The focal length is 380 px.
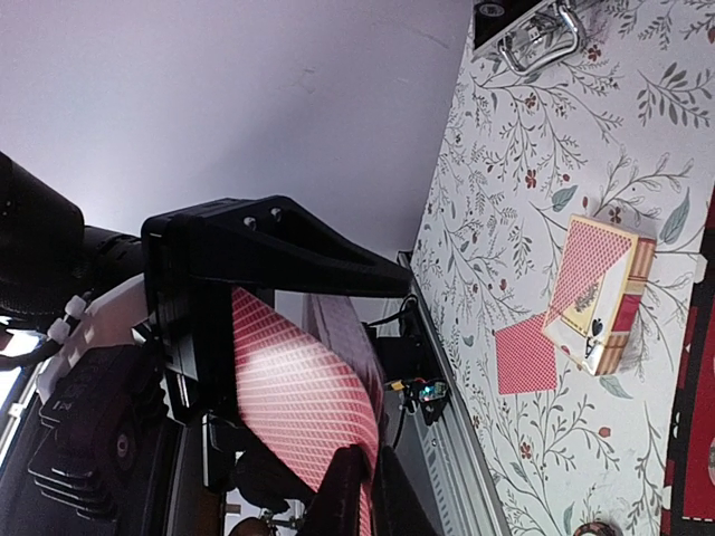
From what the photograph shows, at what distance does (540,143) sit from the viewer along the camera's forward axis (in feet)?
0.973

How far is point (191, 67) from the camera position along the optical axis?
18.54 inches

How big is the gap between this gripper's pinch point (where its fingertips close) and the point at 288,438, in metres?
0.039

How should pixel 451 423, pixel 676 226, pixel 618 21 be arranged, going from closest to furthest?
pixel 676 226
pixel 618 21
pixel 451 423

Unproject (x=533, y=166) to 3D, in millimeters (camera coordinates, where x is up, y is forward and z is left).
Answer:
(88, 307, -155)

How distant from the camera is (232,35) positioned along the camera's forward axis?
45.5cm

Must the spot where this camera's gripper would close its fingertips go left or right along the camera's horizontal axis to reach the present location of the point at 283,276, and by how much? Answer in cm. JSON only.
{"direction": "left", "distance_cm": 2.7}

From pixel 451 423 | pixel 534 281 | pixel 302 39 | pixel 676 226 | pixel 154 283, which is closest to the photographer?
pixel 154 283

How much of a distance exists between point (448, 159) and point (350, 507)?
489mm

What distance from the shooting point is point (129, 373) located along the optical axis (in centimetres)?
9.6

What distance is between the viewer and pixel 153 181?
0.564 metres

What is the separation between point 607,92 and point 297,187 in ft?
1.594

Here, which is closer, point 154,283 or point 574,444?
point 154,283

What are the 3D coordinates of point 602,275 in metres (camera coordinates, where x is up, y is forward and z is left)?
(-0.006, 0.200, -0.148)

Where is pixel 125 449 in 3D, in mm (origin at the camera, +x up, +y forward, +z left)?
(-53, 86, 67)

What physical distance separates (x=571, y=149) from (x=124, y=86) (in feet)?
1.947

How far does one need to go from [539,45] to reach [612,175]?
5.62 inches

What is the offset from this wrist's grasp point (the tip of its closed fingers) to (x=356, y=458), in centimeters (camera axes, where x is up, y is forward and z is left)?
(0.6, -0.9, 0.2)

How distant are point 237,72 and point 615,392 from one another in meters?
0.578

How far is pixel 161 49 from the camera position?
44.5 cm

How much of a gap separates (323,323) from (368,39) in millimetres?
510

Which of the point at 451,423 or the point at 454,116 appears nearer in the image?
the point at 451,423

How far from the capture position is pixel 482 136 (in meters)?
0.404

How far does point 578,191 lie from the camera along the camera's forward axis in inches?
9.87

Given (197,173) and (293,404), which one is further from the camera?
(197,173)

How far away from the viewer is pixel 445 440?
17.31 inches

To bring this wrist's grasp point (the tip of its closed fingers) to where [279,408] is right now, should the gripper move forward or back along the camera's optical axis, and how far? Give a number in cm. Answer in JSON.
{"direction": "forward", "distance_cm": 2.9}
